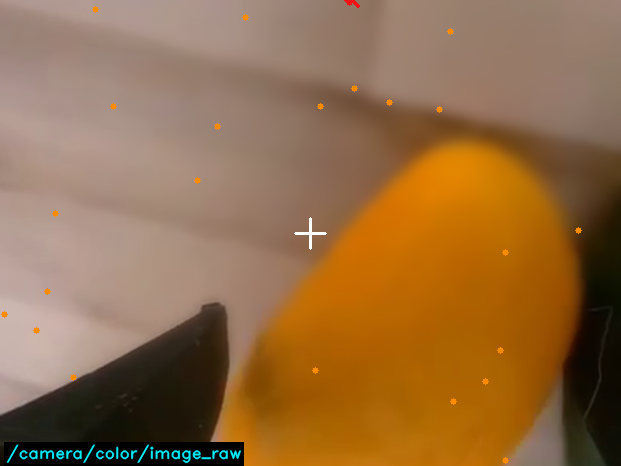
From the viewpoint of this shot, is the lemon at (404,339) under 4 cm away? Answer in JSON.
{"answer": false}
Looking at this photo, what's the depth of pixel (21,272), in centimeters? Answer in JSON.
{"answer_cm": 16.8}
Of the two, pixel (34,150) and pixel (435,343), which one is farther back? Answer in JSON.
{"answer": "pixel (34,150)"}
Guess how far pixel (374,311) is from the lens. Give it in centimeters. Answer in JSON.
{"answer_cm": 8.7}
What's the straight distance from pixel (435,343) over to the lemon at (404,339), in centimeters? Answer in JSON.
{"answer_cm": 0.5}
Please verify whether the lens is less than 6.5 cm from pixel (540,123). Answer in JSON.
{"answer": false}
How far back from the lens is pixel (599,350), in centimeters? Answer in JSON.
{"answer_cm": 8.8}
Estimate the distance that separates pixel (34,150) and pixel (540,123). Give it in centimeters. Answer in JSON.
{"answer_cm": 12.2}
